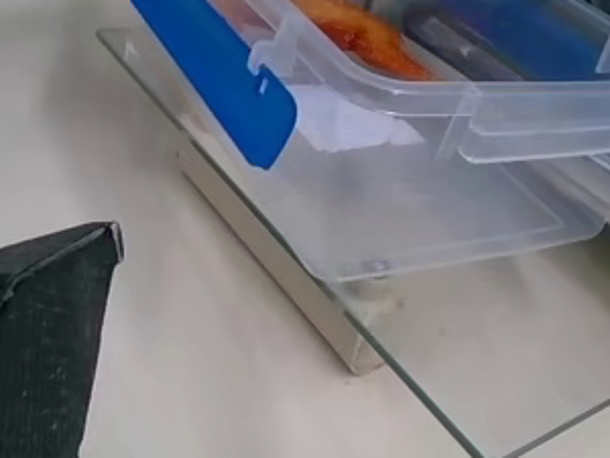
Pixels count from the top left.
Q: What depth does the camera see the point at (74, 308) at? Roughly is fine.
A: approx. 9 centimetres
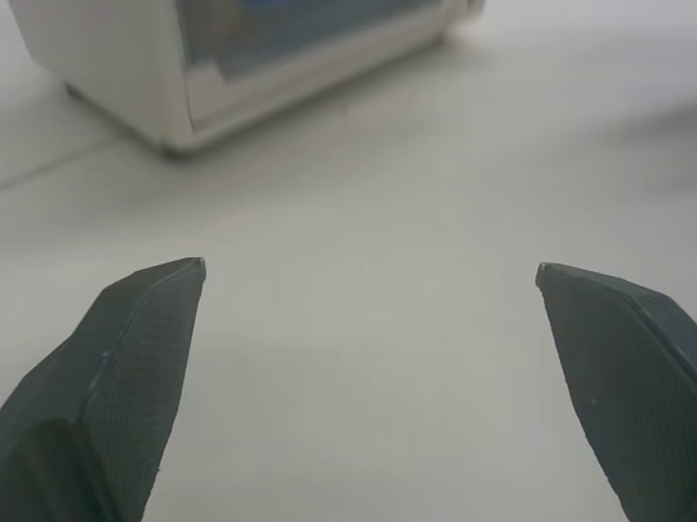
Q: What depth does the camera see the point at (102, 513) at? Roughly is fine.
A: approx. 6 centimetres
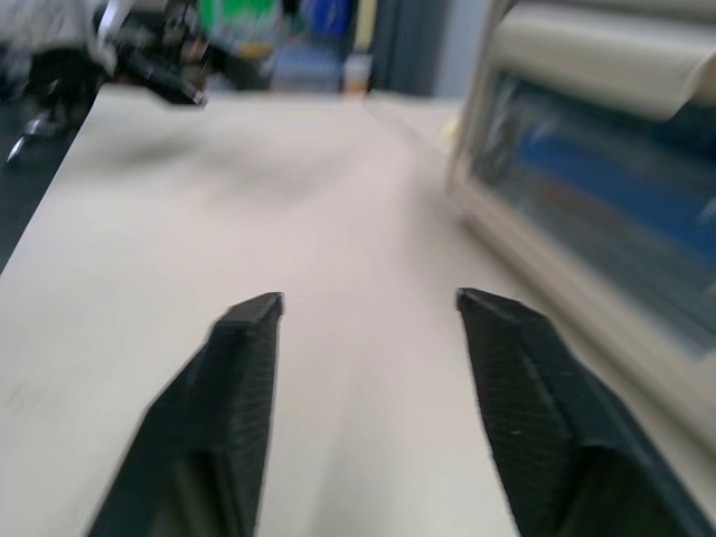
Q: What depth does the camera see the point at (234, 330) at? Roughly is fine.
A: approx. 7 centimetres
